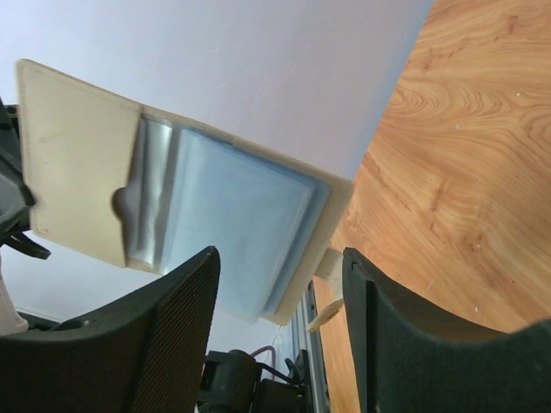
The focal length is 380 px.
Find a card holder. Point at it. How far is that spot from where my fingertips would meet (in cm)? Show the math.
Where the fingertips would meet: at (280, 255), depth ≈ 14.9 cm
Card holder: at (151, 186), depth ≈ 18.5 cm
Ahead = object depth − fingertip depth = 18.5 − 14.9 = 3.6 cm
Right of the fingertips ≈ -6.5 cm
Down from the fingertips ≈ -2.9 cm
Distance = √(ahead² + right² + down²) = √(3.6² + (-6.5)² + (-2.9)²) = 8.0 cm
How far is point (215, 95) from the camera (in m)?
0.68
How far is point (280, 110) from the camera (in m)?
0.69
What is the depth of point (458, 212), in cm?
34.1
